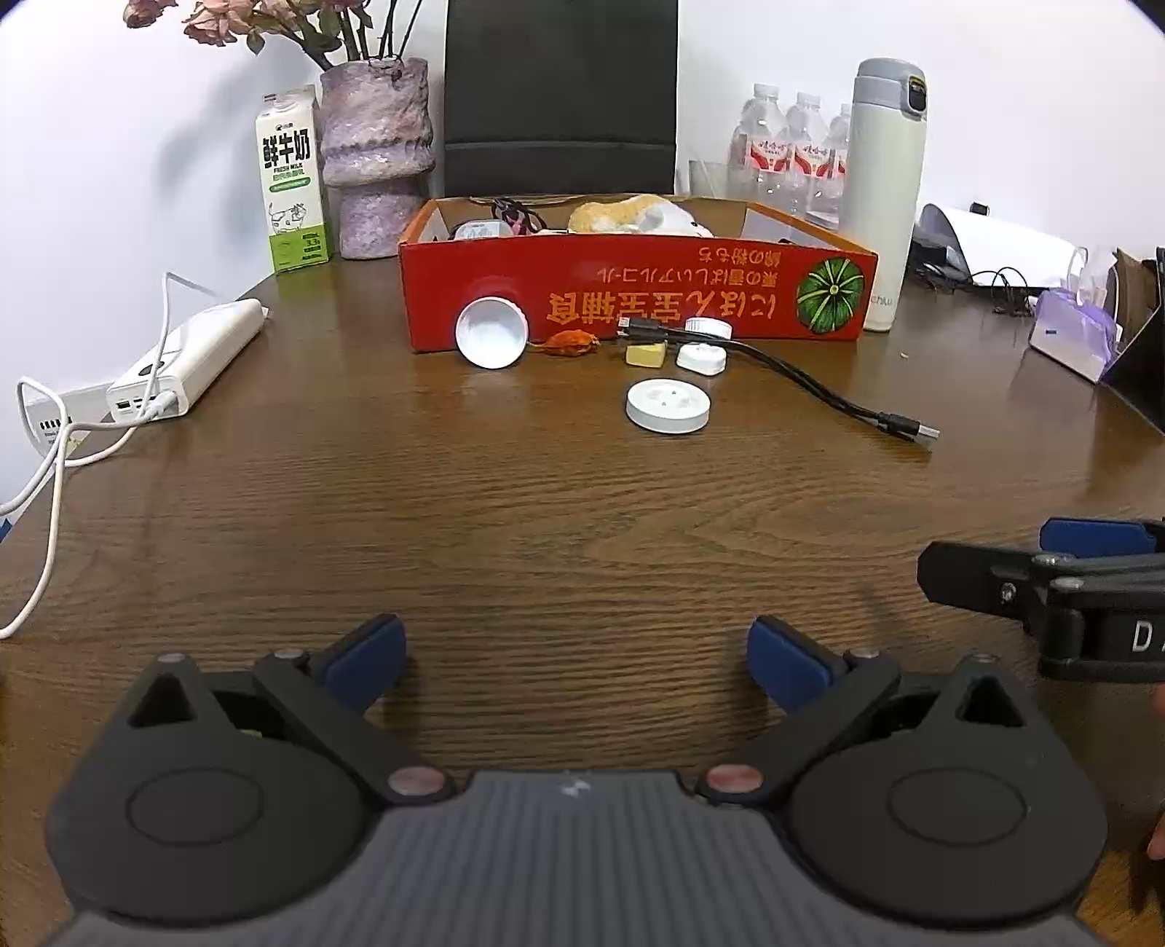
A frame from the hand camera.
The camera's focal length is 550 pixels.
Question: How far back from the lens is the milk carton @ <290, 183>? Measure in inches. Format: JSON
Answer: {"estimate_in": 19.3}

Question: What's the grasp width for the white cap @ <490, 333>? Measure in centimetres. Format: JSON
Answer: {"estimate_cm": 4.2}

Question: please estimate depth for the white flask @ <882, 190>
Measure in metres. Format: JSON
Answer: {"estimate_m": 0.318}

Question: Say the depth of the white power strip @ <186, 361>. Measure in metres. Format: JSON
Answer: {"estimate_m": 0.267}

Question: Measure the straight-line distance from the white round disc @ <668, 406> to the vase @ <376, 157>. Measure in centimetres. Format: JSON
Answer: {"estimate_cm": 45.8}

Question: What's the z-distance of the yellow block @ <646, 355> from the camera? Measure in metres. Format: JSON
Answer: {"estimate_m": 0.301}

